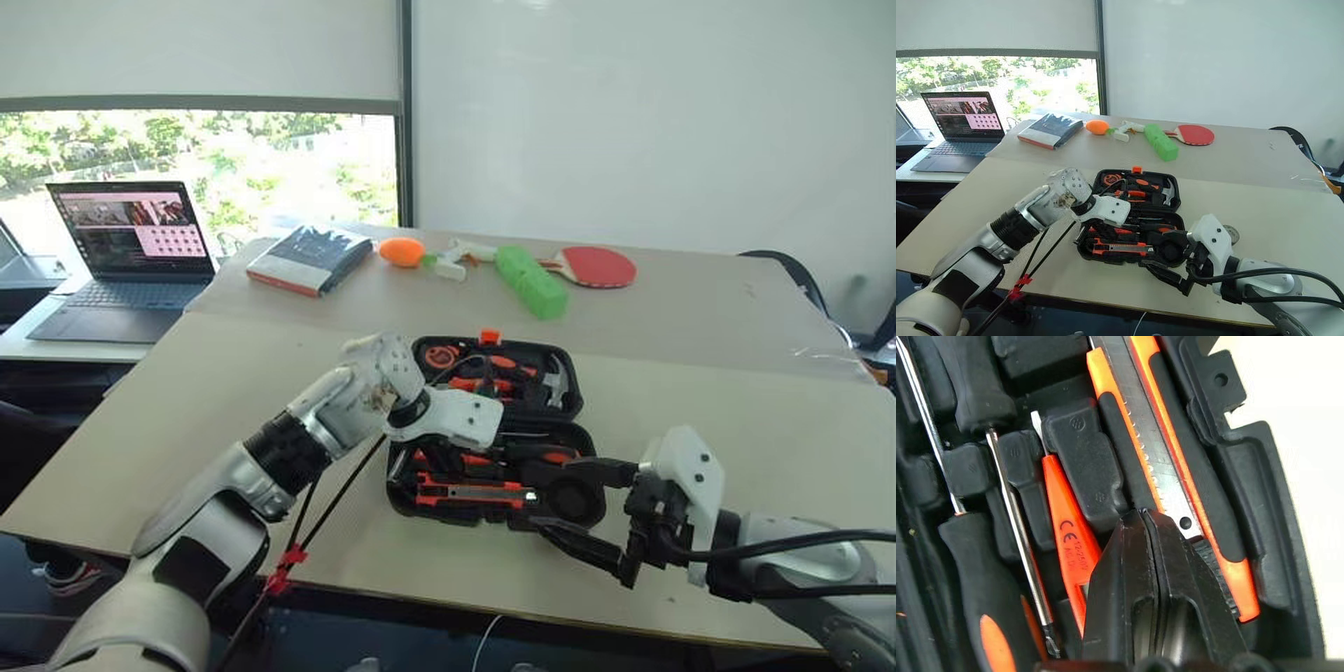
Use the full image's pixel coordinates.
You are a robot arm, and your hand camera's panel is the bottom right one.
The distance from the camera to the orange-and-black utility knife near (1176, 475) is 11 cm.
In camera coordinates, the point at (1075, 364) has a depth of 12 cm.
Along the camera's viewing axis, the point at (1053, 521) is 11 cm out.
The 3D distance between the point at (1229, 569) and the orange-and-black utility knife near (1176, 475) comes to 4 cm.
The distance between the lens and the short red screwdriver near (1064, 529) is 11 cm.
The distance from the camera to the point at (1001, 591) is 11 cm.
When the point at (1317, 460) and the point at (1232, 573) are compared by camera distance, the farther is the point at (1317, 460).
